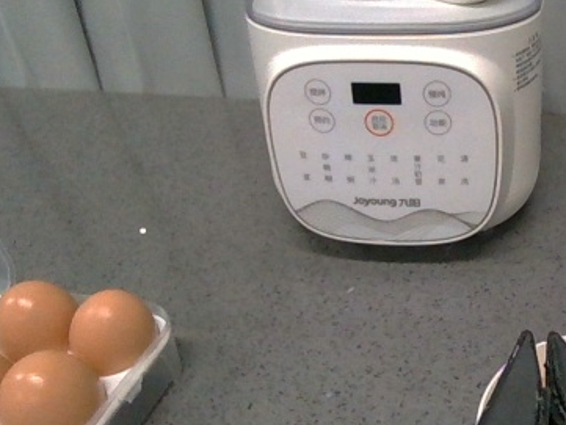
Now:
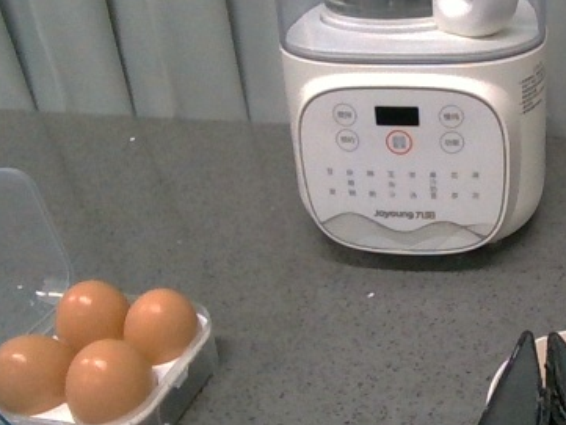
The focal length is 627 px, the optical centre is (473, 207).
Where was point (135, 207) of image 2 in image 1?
[97, 192]
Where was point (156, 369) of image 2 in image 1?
[104, 381]
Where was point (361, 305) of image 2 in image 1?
[339, 301]
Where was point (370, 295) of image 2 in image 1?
[350, 290]
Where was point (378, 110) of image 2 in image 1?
[355, 87]
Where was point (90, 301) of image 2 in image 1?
[31, 304]
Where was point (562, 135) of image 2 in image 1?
[558, 111]
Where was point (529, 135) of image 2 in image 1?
[523, 114]
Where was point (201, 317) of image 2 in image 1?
[159, 319]
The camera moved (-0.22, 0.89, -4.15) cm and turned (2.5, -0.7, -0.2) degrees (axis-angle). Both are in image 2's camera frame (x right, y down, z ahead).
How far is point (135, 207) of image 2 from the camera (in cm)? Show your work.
Same point in image 1: (97, 192)
Lens distortion: small
Without the rotation = (97, 192) rotated by (-2.5, 0.7, 0.2) degrees = (107, 218)
Shift in x = 107 - 135 = -28 px
Pixels from centre = 107 - 473 = -366 px
Depth = (focal length * move right - pixels from centre * move ahead) / shift = (627 * (-0.22) - (-366) * (-4.15)) / (-28) = (-137.94 - 1518.9) / (-28) = -1656.84 / (-28) = 59.2 cm
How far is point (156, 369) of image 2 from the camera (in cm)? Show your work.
Same point in image 1: (104, 381)
Lens distortion: small
Without the rotation = (104, 381) rotated by (-2.5, 0.7, 0.2) degrees = (109, 408)
Shift in x = 109 - 156 = -47 px
Pixels from centre = 109 - 473 = -364 px
Depth = (focal length * move right - pixels from centre * move ahead) / shift = (627 * (-0.22) - (-364) * (-4.15)) / (-47) = (-137.94 - 1510.6) / (-47) = -1648.54 / (-47) = 35.1 cm
